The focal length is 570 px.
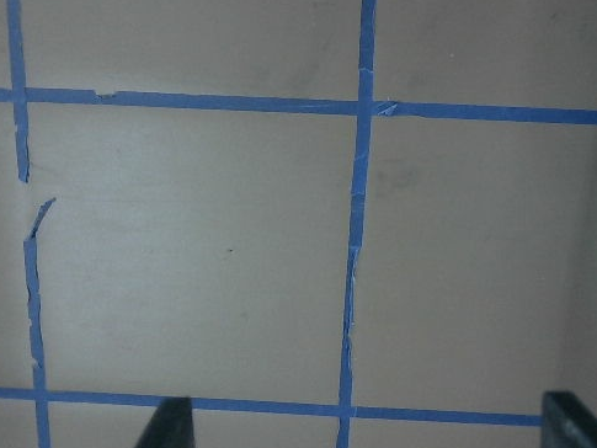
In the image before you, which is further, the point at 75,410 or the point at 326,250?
the point at 75,410

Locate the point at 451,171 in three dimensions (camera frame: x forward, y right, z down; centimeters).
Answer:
(40.6, 11.0, -3.8)

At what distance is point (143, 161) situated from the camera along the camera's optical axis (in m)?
0.420

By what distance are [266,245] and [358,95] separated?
0.131m

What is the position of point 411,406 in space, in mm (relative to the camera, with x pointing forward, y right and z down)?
(460, 91, 147)

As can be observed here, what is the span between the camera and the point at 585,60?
14.87 inches

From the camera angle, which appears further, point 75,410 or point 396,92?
point 75,410

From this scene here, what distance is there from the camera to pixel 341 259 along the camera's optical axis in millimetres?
430

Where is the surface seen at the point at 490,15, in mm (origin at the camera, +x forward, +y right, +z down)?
(374, 130, -142)

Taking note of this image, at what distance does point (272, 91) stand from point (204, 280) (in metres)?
0.152

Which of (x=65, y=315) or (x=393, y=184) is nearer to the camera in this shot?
(x=393, y=184)

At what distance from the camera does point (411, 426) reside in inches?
18.30

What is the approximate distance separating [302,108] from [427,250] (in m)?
0.140

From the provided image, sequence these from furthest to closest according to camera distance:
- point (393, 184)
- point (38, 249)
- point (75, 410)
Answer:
1. point (75, 410)
2. point (38, 249)
3. point (393, 184)

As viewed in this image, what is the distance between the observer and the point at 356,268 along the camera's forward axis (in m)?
0.432

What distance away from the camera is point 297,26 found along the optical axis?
0.386 m

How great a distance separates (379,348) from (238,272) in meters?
0.126

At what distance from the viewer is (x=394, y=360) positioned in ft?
1.476

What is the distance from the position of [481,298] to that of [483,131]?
128mm

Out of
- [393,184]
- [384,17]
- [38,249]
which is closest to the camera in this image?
[384,17]

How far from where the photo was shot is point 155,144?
1.365 ft

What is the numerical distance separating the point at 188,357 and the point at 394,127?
241 millimetres

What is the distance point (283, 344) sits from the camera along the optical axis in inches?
17.83
